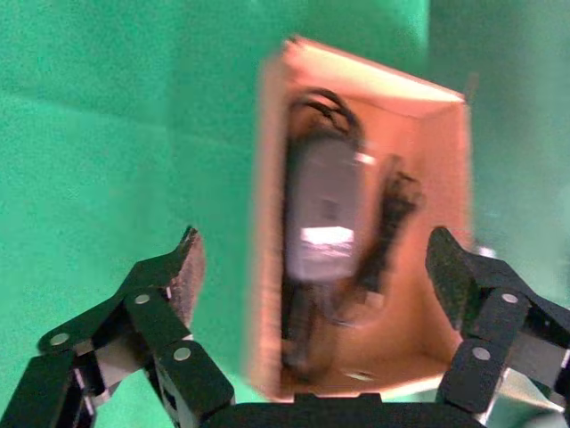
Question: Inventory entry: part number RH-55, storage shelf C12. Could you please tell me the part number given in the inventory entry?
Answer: The part number given is RH-55.

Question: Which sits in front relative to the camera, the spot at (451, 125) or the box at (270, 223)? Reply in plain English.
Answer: Of the spot at (451, 125) and the box at (270, 223), the lower depth value goes to the box at (270, 223).

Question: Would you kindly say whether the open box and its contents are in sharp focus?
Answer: No, they look blurry.

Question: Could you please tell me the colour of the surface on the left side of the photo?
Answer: Green.

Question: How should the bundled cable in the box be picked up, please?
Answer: Please grip it gently around the middle of the bundle and lift slowly so it doesn't snag on anything.

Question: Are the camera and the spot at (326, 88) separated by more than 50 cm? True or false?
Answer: false

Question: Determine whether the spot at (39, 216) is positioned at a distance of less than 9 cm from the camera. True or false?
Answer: false

